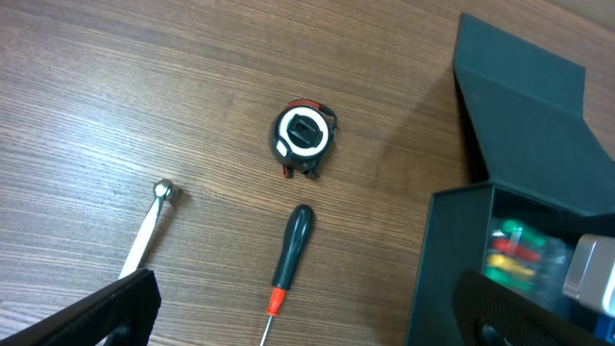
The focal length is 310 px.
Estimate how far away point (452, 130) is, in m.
0.358
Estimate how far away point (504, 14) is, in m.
0.410
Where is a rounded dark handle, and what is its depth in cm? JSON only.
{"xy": [300, 225], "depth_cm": 27.8}
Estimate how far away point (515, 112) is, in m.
0.352
